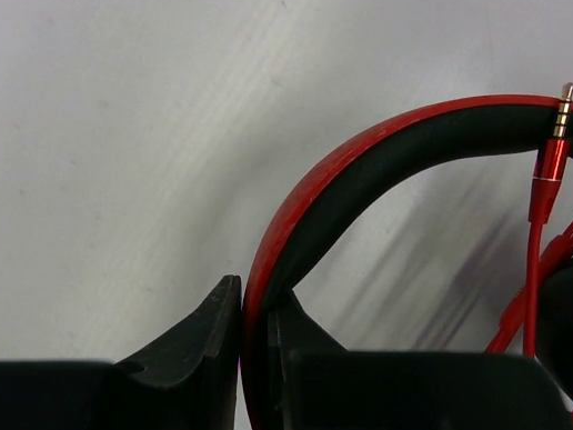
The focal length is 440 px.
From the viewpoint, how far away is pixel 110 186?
0.639 ft

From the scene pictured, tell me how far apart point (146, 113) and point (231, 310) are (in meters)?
0.117

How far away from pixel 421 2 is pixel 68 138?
167 mm

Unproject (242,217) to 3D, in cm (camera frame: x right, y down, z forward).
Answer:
(-2.1, 0.1, 20.3)

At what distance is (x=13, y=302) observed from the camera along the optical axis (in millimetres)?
198

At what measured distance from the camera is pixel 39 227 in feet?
0.637

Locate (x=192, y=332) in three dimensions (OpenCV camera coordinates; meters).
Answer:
(-0.021, 0.026, 0.094)

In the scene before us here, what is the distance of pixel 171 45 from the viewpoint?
0.189 metres

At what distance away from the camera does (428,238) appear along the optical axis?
0.213 meters

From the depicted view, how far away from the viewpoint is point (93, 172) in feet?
0.634

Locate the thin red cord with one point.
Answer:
[531, 267]

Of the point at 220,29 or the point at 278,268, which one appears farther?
the point at 220,29

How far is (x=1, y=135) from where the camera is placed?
0.613 feet

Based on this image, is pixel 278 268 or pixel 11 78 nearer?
pixel 278 268

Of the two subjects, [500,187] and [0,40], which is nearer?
[0,40]

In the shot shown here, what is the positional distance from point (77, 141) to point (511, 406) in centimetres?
19.9

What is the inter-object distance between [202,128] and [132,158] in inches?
1.35

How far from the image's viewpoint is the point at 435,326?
220 millimetres
